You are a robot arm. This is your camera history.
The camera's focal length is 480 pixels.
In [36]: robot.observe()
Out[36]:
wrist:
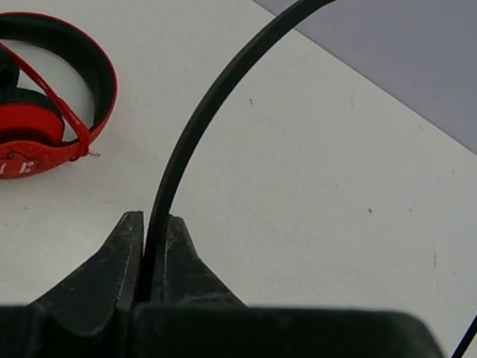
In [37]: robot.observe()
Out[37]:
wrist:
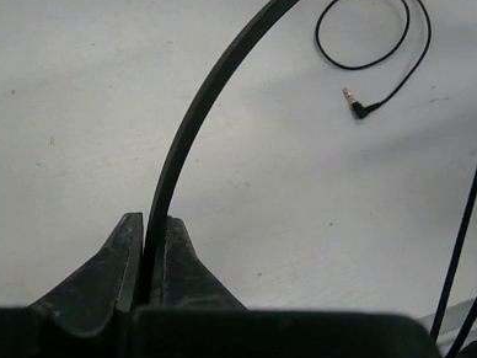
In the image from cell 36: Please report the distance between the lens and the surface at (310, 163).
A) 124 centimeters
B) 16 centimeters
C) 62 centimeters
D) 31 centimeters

C)

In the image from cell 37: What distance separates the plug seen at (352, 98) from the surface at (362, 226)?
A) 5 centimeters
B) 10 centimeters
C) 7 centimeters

B)

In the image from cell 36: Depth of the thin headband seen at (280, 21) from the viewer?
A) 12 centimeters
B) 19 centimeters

A)

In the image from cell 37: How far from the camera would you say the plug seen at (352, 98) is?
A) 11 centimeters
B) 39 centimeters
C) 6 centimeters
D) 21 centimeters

B)

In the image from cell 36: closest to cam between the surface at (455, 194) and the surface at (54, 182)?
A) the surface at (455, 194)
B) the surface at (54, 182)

B)

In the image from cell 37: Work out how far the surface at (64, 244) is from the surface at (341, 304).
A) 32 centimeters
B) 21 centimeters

B)

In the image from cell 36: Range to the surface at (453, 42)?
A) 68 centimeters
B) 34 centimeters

A)

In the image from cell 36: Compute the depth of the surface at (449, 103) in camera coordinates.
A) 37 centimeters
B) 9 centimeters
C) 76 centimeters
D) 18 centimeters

C)

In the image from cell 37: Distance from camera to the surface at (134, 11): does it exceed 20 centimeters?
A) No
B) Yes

B)

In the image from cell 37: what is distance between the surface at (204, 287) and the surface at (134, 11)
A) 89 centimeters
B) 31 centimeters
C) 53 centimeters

B)

